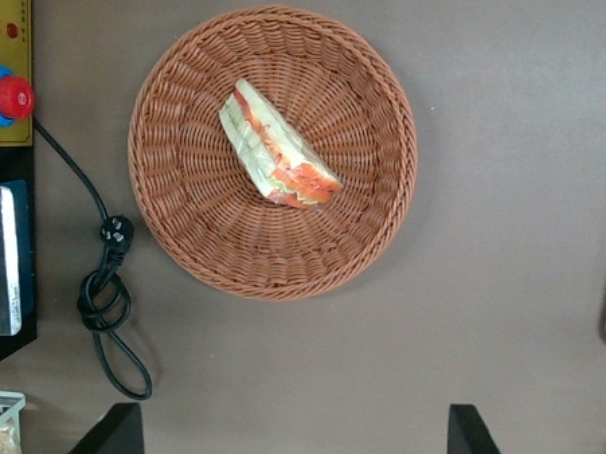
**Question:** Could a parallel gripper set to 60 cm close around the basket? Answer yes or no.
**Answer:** Yes.

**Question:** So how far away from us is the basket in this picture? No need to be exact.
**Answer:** 58 cm.

